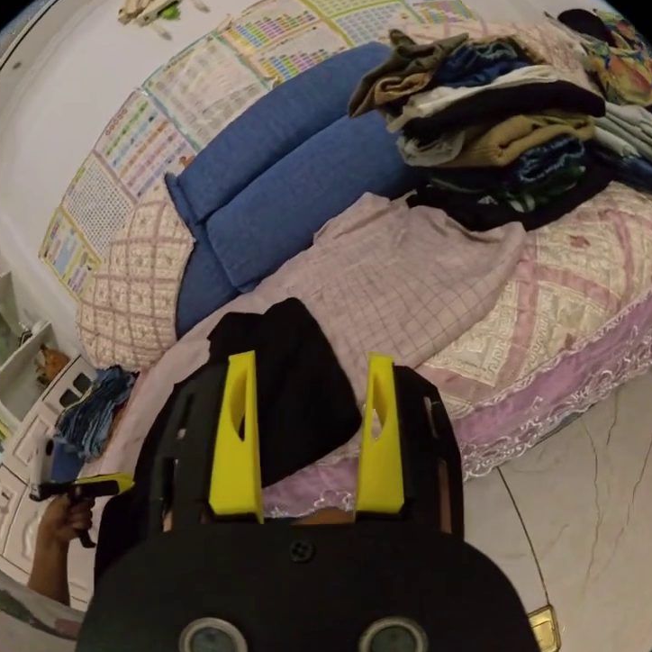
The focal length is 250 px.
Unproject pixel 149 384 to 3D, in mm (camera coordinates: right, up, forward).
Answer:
(-991, -297, 1194)

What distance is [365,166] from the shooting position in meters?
1.000

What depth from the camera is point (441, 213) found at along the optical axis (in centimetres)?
59.9

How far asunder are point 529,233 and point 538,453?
843 millimetres

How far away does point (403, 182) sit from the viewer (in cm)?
103.2

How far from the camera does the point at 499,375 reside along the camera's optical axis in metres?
0.356

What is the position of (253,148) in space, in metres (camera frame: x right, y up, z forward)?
(-0.349, 0.892, 1.078)

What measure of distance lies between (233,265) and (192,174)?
63.5 centimetres

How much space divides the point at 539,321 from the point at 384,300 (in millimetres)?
296

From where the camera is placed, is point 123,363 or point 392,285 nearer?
point 392,285

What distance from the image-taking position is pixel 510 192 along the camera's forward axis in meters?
0.457

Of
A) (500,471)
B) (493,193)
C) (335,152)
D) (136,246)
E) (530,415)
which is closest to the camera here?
(530,415)

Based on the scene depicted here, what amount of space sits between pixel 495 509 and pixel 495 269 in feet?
2.870

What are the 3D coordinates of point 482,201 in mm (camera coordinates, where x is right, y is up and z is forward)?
(371, 310, 511)

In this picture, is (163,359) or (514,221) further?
(163,359)

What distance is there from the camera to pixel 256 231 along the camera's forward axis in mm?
1130

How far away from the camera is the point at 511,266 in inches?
14.86

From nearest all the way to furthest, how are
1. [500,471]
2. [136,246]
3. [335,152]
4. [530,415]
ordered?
[530,415], [500,471], [335,152], [136,246]

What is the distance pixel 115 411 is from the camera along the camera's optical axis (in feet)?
3.986

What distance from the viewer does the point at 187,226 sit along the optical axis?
123.6 centimetres

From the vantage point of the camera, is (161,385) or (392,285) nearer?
(392,285)

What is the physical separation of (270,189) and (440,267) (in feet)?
3.098

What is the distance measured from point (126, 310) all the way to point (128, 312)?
25 millimetres
